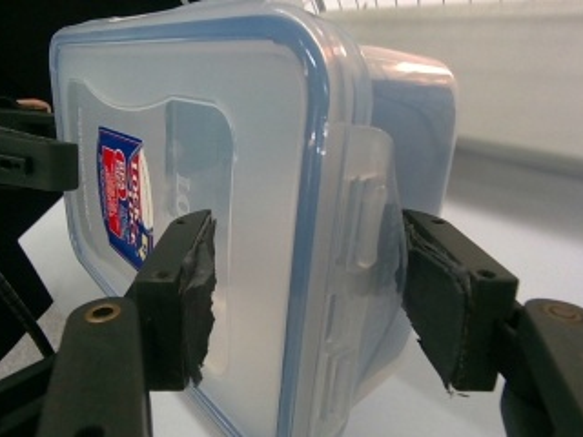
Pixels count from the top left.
depth at point (x=567, y=203): 23.5 centimeters
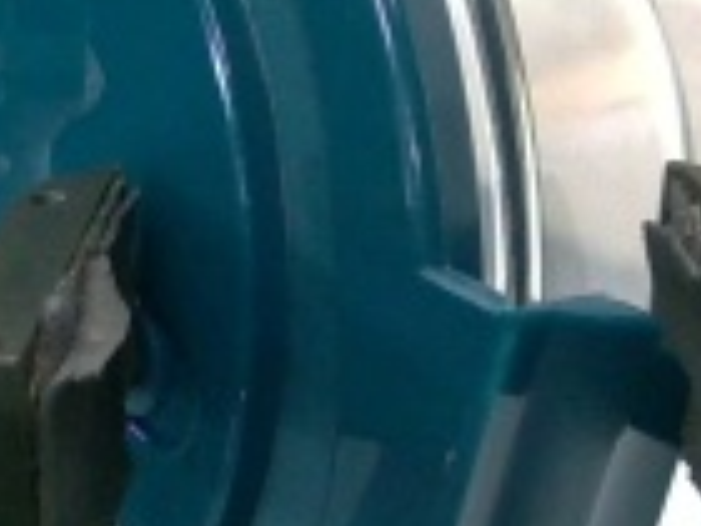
depth at point (x=307, y=202): 8.8 centimeters
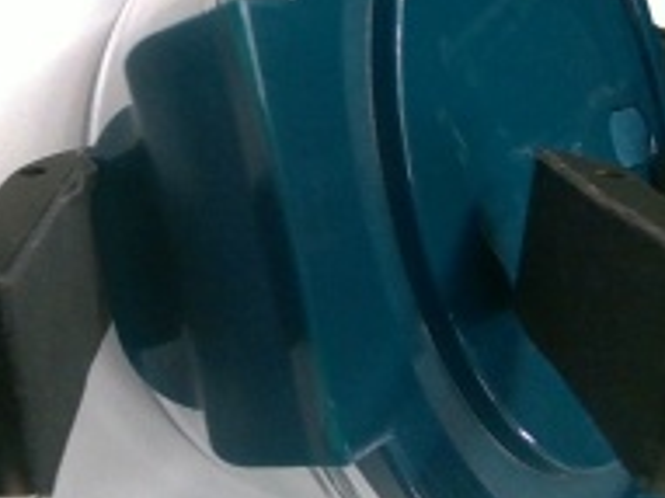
depth at point (x=57, y=120): 13.7 centimeters
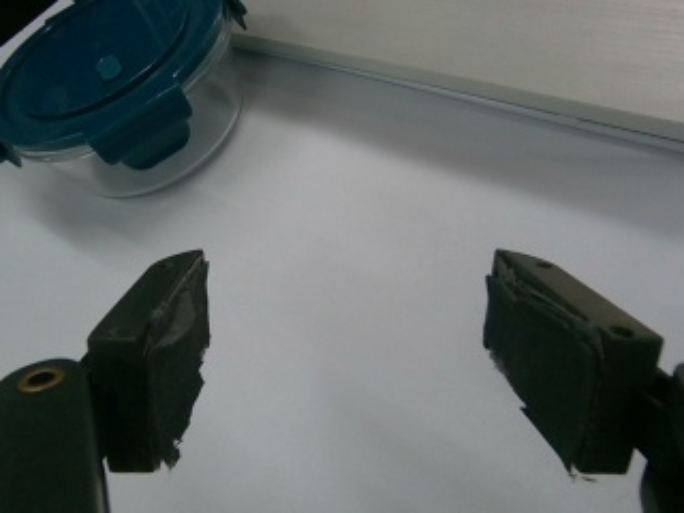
depth at point (x=325, y=150): 25.9 centimeters
